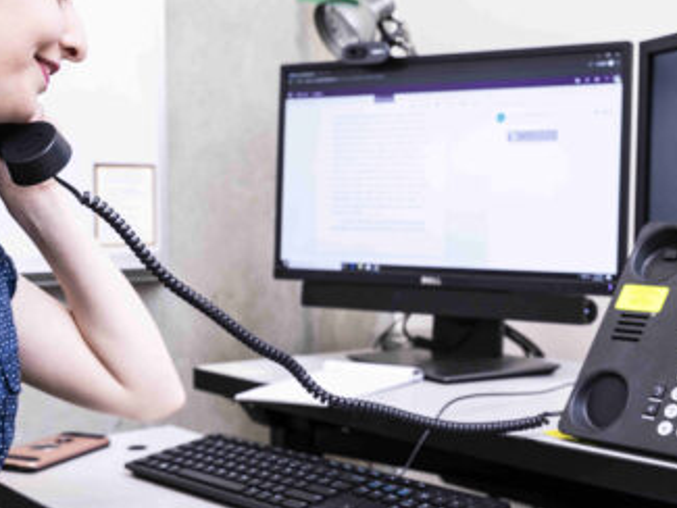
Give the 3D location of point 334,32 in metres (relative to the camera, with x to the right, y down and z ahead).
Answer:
(-0.01, -0.42, 1.77)

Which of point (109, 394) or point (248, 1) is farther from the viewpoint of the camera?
point (248, 1)

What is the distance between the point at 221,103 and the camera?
185 centimetres

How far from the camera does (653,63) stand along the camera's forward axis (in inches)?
52.4

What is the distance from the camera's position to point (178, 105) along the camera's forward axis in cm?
178

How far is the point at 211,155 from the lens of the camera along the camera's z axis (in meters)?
1.84

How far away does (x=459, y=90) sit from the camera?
1.52 meters

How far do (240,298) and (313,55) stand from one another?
55 cm

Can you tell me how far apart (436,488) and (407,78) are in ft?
2.59

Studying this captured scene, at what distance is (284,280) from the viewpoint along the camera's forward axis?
184 centimetres

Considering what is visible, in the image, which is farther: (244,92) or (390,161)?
(244,92)

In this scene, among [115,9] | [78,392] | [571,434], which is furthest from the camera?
[115,9]

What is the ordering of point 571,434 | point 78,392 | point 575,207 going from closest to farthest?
1. point 571,434
2. point 78,392
3. point 575,207

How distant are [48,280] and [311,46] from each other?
0.77 metres

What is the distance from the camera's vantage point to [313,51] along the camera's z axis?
2.01 meters

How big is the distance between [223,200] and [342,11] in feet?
1.43

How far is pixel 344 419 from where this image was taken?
1.25m

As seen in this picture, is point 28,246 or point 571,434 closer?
point 571,434

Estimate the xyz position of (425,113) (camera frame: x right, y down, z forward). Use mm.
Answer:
(145, -232, 1552)

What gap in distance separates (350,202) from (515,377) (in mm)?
419

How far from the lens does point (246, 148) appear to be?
1.90 metres

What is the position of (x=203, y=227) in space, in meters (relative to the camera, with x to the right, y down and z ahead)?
(-0.26, -0.05, 1.83)

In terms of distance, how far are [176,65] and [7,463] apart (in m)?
0.82
